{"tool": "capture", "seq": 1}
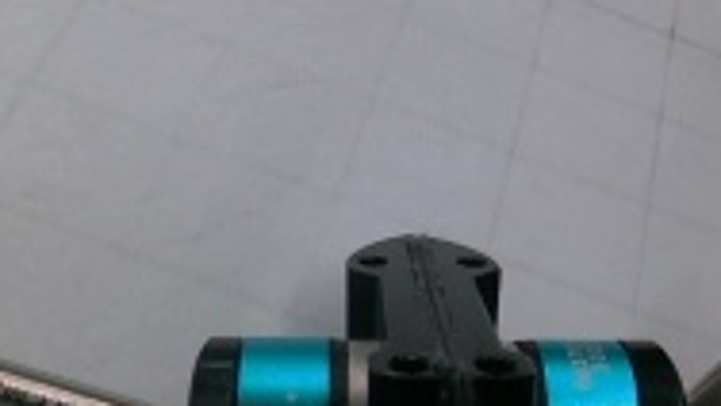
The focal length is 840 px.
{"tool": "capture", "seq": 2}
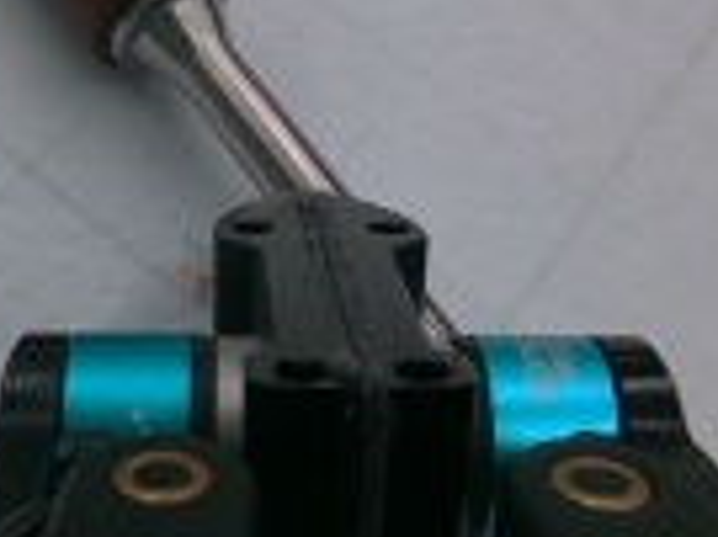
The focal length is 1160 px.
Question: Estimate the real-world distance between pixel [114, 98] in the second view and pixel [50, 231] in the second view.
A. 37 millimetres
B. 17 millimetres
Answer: B

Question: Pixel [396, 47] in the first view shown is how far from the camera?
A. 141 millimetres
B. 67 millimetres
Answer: A

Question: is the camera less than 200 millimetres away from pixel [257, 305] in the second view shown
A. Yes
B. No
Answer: A

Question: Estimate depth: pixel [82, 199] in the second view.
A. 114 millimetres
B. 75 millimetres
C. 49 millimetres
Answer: A

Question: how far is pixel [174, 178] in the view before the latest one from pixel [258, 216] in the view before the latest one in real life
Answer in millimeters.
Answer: 13 millimetres

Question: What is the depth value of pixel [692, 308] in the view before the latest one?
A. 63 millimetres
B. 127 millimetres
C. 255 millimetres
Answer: B

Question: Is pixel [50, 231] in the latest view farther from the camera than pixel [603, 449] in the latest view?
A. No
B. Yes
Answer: B

